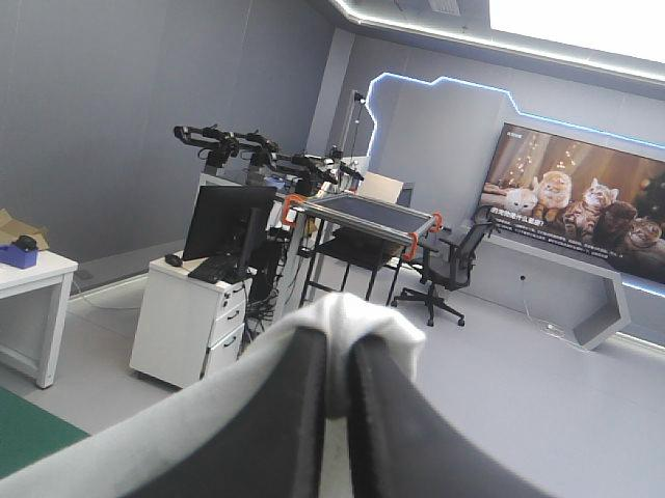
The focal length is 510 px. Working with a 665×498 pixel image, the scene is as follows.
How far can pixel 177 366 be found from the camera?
2.603 meters

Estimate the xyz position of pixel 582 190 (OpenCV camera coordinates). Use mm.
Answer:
(2514, -348, 5177)

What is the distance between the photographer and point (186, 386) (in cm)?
259.7

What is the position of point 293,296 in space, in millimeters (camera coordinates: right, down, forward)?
(-262, 497, 3575)

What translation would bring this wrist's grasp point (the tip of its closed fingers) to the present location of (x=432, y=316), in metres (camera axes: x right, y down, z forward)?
(0.947, 0.828, 4.675)

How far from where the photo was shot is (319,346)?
104 mm

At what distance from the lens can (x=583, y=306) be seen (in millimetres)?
5280

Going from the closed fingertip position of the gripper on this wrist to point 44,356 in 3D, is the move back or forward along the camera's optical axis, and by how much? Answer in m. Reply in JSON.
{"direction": "forward", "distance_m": 2.241}

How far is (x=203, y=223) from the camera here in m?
2.430

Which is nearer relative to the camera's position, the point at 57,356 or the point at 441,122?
the point at 57,356

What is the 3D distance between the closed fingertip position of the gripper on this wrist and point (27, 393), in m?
2.674

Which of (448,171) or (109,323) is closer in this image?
(109,323)

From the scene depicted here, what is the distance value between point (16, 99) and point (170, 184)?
1564 mm

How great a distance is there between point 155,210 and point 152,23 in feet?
4.514

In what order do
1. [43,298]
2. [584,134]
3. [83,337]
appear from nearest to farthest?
[43,298], [83,337], [584,134]

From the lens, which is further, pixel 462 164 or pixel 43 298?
pixel 462 164

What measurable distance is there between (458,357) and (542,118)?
8.941 feet

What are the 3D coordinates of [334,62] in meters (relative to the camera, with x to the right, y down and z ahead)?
(0.034, -1.918, 6.069)

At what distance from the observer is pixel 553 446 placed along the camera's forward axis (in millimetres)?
3136

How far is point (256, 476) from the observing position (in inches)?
2.46

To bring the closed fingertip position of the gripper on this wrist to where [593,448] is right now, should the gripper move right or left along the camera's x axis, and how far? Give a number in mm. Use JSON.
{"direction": "right", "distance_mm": 1641}

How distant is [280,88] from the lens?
17.109ft

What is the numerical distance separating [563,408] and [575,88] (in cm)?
318.8

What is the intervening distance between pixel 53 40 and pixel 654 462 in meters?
4.276

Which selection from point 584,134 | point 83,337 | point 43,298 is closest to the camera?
point 43,298

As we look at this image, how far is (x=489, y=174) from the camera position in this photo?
17.943ft

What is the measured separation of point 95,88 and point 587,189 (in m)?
4.502
